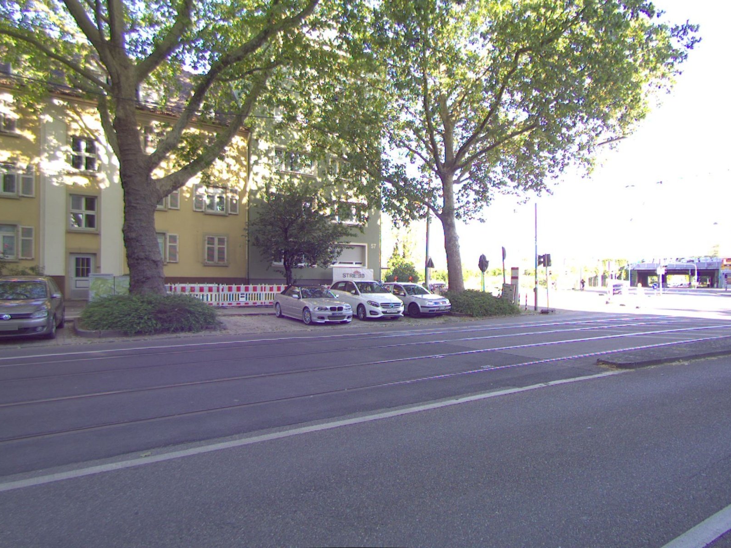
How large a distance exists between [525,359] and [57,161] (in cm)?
2417

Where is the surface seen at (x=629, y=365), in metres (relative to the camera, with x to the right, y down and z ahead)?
(4.46, 1.48, 7.67)

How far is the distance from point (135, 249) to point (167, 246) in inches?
479

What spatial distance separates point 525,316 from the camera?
59.3ft

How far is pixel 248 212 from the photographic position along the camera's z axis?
2761 cm

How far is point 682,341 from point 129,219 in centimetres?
1504

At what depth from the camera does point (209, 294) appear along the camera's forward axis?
20647 millimetres

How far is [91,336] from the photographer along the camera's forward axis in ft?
38.4

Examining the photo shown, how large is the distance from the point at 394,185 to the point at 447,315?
19.6ft

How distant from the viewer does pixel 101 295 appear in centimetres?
1369

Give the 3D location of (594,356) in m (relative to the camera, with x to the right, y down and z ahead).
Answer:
(4.03, 1.41, 8.00)

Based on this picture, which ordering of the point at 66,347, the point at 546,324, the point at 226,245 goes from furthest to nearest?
the point at 226,245, the point at 546,324, the point at 66,347

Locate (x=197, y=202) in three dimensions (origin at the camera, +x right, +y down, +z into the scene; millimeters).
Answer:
(-9885, -4032, 26285)

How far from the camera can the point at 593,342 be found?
10.2 meters

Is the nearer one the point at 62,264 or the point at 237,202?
the point at 62,264

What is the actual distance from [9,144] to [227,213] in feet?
35.5

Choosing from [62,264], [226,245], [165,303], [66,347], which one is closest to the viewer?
[66,347]

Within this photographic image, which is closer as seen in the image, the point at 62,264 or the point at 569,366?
the point at 569,366

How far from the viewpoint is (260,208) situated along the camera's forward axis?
28.0 m

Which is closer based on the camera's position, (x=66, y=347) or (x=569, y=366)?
(x=569, y=366)

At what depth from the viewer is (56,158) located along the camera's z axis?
22345mm

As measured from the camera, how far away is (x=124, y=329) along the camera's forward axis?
12.3 m

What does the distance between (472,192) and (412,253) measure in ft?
133
